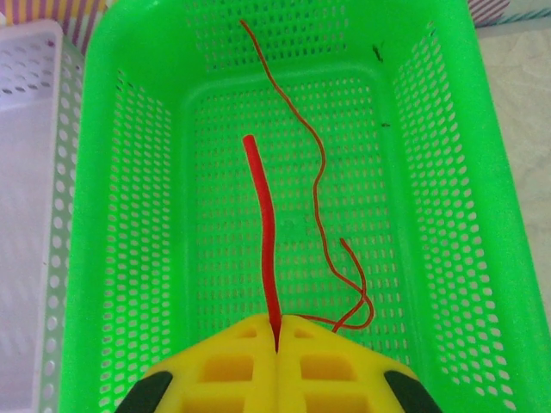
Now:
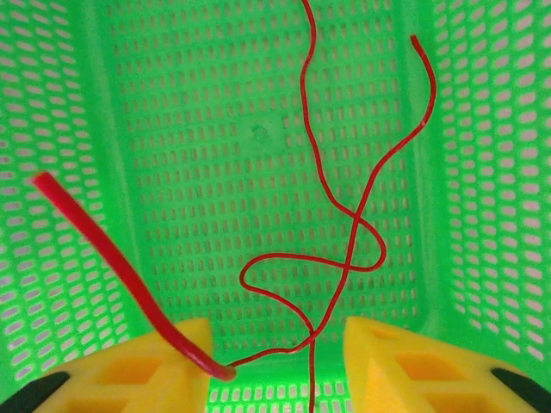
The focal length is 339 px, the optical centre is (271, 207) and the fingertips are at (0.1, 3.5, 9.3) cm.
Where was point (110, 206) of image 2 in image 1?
[175, 270]
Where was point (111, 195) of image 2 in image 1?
[177, 263]
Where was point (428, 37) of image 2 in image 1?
[404, 167]
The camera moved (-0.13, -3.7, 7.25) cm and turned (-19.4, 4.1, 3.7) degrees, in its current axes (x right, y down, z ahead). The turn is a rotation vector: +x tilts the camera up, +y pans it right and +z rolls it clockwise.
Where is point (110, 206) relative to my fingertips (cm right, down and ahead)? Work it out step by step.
In image 1: (175, 270)
Lens distortion: small
Without the rotation = (175, 270) rotated by (19.4, -4.1, -3.7) degrees = (150, 161)
Shift in y = 161 - 206 = -45 px
Pixels from centre = 161 - 207 = -46 px
Depth = (focal length * move down - pixels from centre * move ahead) / shift = (339 * (-3.7) - (-46) * 7.25) / (-45) = (-1254.3 - (-333.5)) / (-45) = -920.8 / (-45) = 20.5 cm
Right of the camera = (x - centre x) * depth / focal length = (110 - 271) * 20.5 / 339 = -9.7 cm
Down from the camera = (y - centre y) * depth / focal length = (206 - 207) * 20.5 / 339 = -0.1 cm
From the fingertips = (right, down, depth) - fingertips = (-9.7, -0.1, 20.5) - (0.1, 3.5, 9.3) = (-9.8, -3.6, 11.2) cm
Between the fingers? no
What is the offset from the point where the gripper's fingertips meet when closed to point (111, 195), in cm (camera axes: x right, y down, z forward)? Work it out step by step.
In image 1: (177, 263)
Lens distortion: small
Without the rotation = (177, 263) rotated by (19.4, -4.1, -3.7) degrees = (150, 154)
Shift in y = 154 - 195 = -41 px
Pixels from centre = 154 - 207 = -53 px
Depth = (focal length * move down - pixels from centre * move ahead) / shift = (339 * (-3.7) - (-53) * 7.25) / (-41) = (-1254.3 - (-384.25)) / (-41) = -870.05 / (-41) = 21.2 cm
Right of the camera = (x - centre x) * depth / focal length = (111 - 271) * 21.2 / 339 = -10.0 cm
Down from the camera = (y - centre y) * depth / focal length = (195 - 207) * 21.2 / 339 = -0.8 cm
From the fingertips = (right, down, depth) - fingertips = (-10.0, -0.8, 21.2) - (0.1, 3.5, 9.3) = (-10.1, -4.3, 11.9) cm
Between the fingers? no
